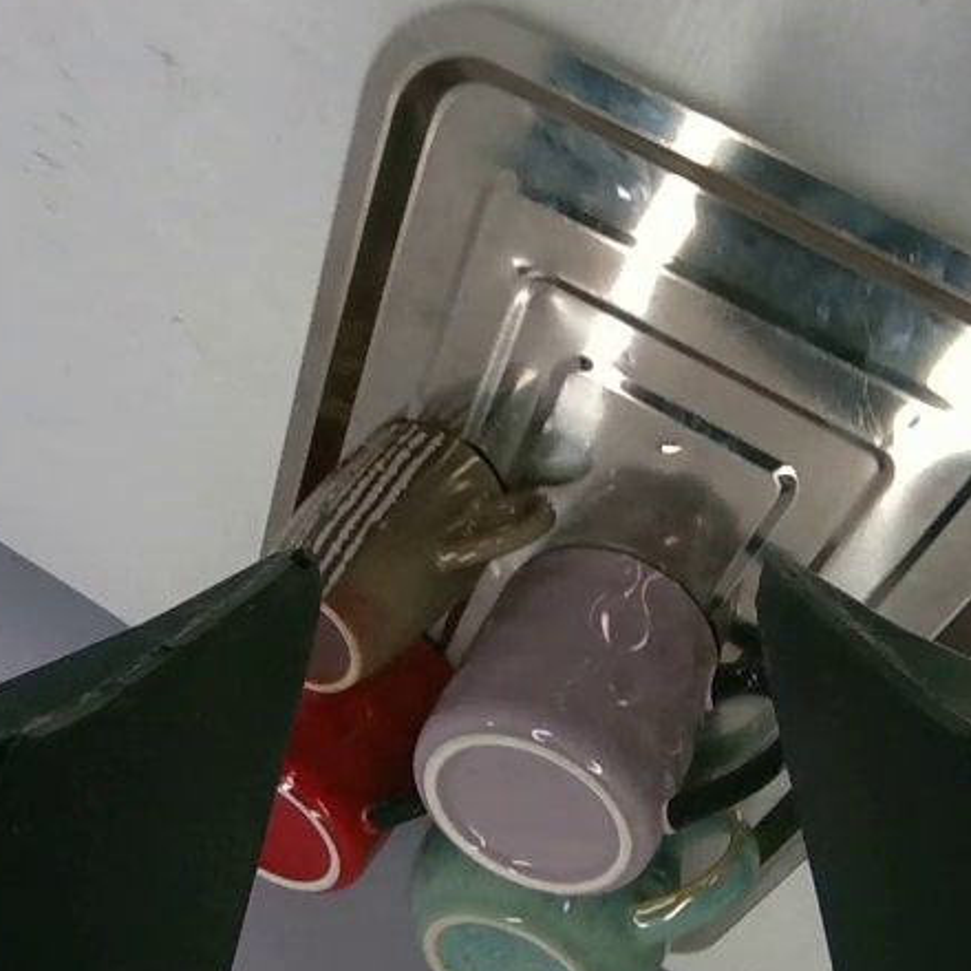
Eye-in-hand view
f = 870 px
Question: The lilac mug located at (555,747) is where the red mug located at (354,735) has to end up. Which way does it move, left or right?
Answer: right

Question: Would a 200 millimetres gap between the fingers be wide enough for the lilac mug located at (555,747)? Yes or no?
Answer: yes

